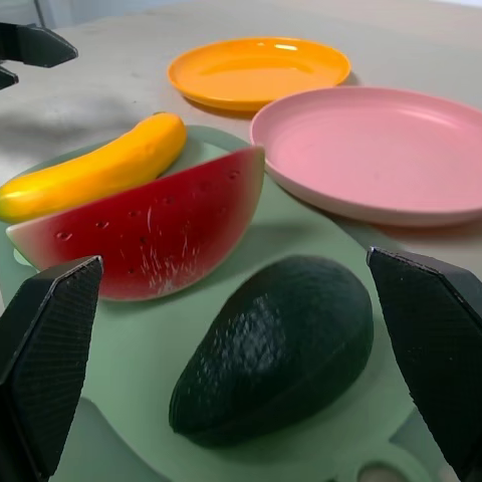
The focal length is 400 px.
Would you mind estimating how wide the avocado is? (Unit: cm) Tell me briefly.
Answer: Side to side, the width of the avocado is about 4.8 cm.
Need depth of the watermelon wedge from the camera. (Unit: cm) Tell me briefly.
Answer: From where the picture was taken, the watermelon wedge is about 18.9 cm away.
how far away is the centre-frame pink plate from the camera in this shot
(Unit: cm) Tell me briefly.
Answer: From the viewpoint of this photo, the centre-frame pink plate is 28.6 cm away.
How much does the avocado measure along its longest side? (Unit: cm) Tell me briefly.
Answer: In real life, the avocado is about 7.9 cm long.
